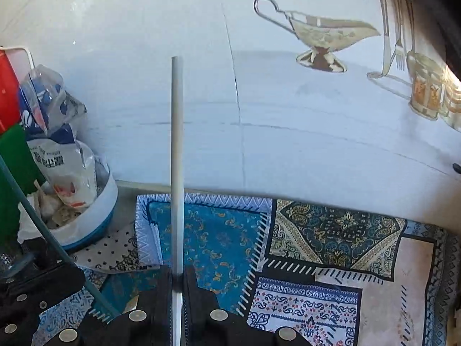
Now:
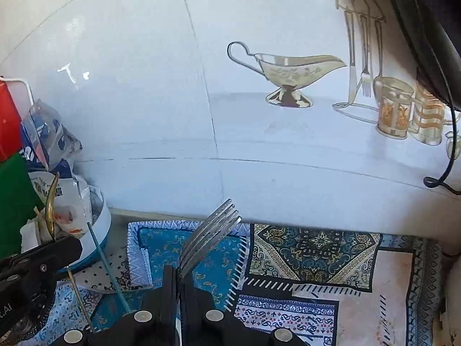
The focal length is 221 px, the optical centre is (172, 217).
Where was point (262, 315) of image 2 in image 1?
[284, 300]
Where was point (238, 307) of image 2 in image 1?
[258, 291]
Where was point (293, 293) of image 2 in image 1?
[316, 278]
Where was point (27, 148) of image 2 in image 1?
[25, 112]
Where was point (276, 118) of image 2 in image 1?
[306, 81]
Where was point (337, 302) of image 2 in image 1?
[360, 290]
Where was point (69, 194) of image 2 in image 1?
[71, 163]
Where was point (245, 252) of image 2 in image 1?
[265, 231]
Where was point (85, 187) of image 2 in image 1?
[89, 155]
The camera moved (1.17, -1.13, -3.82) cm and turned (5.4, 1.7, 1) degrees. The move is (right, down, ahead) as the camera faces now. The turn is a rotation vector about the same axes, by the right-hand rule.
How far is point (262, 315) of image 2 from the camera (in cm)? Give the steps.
Same point in image 1: (284, 300)
Lens distortion: too large to triangulate
Estimated depth ≈ 29.1 cm
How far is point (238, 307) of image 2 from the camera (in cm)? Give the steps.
Same point in image 1: (258, 291)
Lens distortion: too large to triangulate
Estimated depth ≈ 31.2 cm
